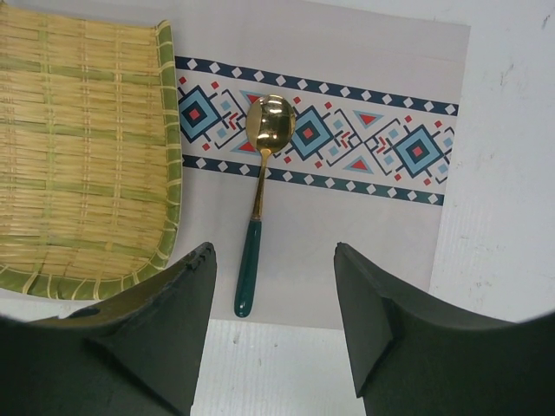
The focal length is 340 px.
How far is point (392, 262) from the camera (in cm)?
30.0
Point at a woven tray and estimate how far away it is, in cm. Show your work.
Location: (91, 142)
Edges: (90, 22), (90, 298)
Size in pixels = 298 - 22 = 276 px
Physical size ≈ 20.5 cm
Depth = focal length · physical size / size in pixels = 340 · 20.5 / 276 = 25.3 cm
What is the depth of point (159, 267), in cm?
25.3
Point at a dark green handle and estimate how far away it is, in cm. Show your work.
Location: (249, 262)
Edges: (241, 316), (255, 220)
Size in pixels = √((255 - 241)² + (316 - 220)²) = 97 px
Physical size ≈ 8.4 cm
Depth = focal length · physical size / size in pixels = 340 · 8.4 / 97 = 29.4 cm
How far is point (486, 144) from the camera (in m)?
0.297
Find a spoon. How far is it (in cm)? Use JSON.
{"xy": [270, 117], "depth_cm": 26.1}
